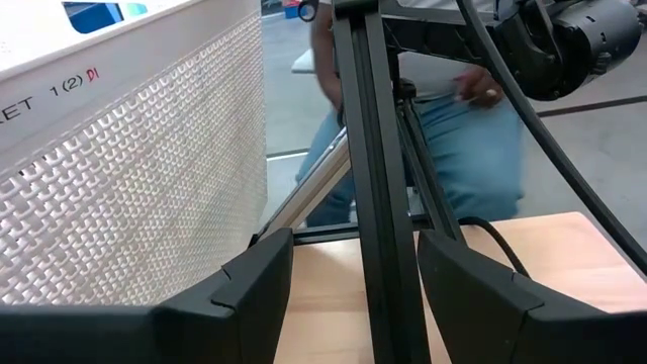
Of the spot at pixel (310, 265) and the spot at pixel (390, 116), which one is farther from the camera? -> spot at pixel (310, 265)
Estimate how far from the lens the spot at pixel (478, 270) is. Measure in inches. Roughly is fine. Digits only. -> 3
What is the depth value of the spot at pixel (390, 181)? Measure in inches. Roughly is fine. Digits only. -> 5
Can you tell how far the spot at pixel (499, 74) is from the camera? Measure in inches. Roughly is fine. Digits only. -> 6
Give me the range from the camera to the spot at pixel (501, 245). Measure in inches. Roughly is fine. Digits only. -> 11
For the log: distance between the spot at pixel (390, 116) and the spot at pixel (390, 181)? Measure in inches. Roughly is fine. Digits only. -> 1
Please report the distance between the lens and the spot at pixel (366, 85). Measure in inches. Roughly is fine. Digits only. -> 5
